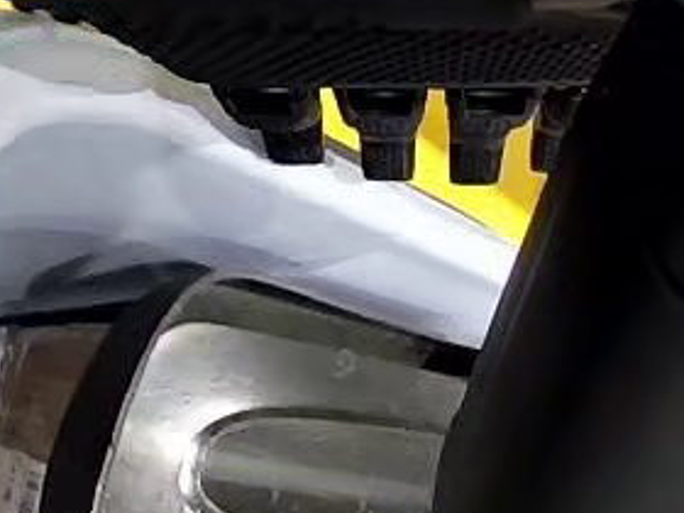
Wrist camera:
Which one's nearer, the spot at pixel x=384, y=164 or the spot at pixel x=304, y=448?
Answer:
The spot at pixel x=384, y=164 is in front.
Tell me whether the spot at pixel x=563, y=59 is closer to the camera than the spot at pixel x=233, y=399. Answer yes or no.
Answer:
Yes
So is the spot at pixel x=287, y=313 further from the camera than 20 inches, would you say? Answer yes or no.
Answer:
No
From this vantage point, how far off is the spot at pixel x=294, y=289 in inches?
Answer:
The depth is 10.5 inches.
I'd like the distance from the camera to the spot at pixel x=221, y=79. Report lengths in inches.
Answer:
It's about 3.8 inches away.
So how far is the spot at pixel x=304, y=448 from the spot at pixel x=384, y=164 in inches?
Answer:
I'd say 6.2 inches.
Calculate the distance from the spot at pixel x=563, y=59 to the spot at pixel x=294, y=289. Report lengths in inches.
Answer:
Roughly 7.5 inches.
